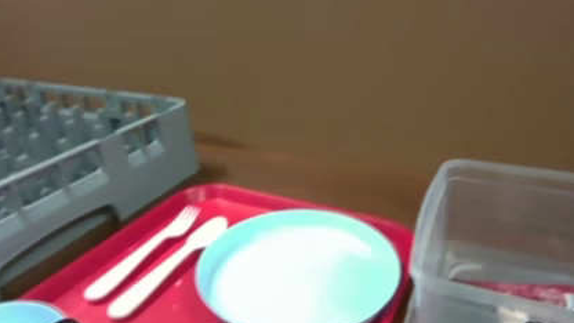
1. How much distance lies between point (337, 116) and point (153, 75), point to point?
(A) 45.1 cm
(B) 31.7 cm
B
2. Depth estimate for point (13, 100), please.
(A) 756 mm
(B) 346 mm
A
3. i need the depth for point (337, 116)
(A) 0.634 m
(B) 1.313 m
A
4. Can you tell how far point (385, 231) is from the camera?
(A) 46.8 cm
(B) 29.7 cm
A
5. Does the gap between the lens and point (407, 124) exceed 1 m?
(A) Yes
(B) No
B
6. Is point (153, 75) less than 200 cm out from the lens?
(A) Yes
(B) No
A
